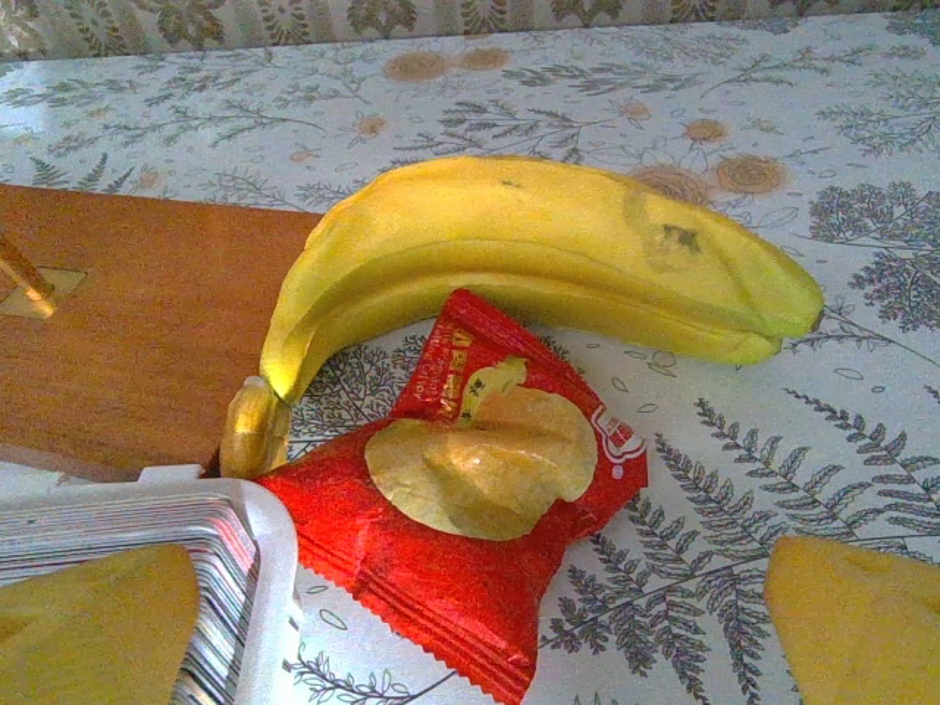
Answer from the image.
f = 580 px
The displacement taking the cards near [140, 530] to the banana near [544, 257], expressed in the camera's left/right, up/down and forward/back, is 85 mm right, 62 mm up and 56 mm forward.
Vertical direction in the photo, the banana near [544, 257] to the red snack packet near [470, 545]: down.
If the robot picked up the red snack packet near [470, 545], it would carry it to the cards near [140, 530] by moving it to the left in the frame.
